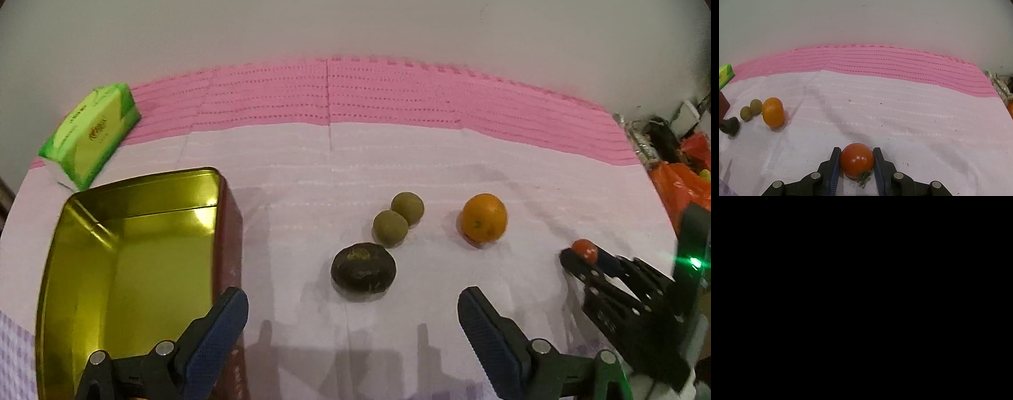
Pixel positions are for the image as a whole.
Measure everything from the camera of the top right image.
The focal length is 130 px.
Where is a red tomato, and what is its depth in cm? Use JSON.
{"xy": [857, 159], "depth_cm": 9.8}
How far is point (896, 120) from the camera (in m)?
0.156
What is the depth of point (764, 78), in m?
0.242
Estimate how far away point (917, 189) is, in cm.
6.7
